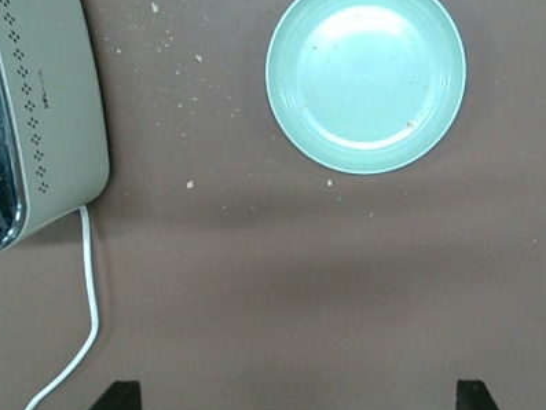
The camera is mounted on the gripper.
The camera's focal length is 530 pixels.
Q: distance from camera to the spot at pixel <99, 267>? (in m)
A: around 0.630 m
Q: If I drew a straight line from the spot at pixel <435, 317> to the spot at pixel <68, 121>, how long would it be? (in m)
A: around 0.434 m
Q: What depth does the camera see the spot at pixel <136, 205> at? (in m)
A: around 0.606 m
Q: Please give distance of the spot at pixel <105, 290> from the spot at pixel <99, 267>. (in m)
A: around 0.029 m
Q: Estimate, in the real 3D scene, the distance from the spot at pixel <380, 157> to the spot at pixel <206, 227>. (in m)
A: around 0.206 m
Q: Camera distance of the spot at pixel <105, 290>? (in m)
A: around 0.638 m
